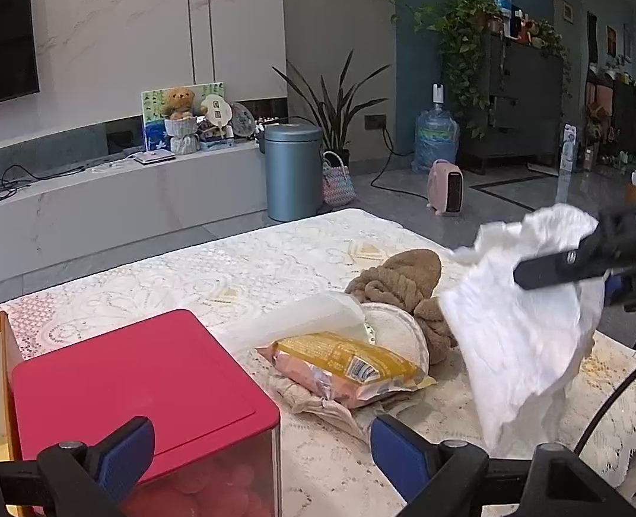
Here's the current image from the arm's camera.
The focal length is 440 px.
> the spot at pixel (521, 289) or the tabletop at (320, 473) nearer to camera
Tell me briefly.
The spot at pixel (521, 289), it seems.
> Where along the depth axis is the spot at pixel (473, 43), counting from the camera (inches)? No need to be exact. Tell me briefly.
About 95 inches from the camera.
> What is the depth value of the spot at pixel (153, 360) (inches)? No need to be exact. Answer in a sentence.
It's roughly 8 inches from the lens.
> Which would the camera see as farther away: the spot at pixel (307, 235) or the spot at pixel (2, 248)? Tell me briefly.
The spot at pixel (2, 248), I'd say.
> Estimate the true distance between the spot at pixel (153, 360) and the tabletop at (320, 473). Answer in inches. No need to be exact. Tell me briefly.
Around 6 inches.
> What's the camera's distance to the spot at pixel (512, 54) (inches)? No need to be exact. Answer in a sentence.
That's 102 inches.
